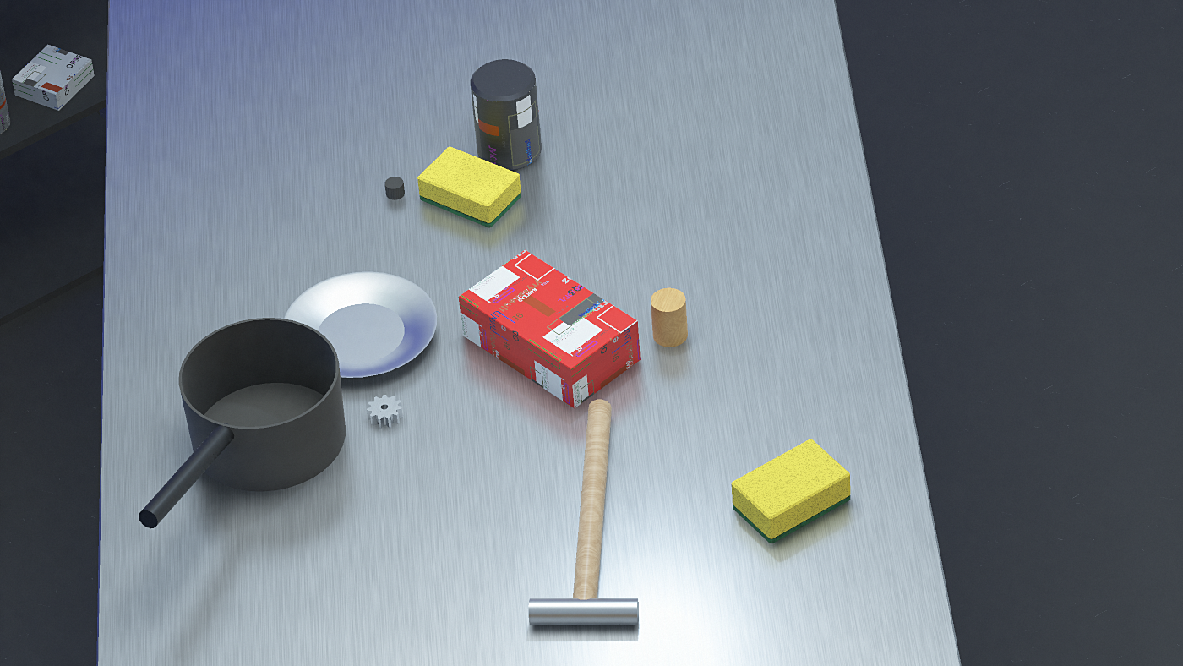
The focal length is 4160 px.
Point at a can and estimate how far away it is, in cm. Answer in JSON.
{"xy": [506, 113], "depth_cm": 468.5}
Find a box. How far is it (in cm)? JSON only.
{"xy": [549, 328], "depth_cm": 446.3}
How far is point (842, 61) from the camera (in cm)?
485.5
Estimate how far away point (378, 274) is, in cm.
460.5
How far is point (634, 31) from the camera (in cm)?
491.9
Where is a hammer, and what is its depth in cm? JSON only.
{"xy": [589, 543], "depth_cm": 427.2}
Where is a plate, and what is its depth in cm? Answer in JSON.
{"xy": [368, 319], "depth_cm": 457.2}
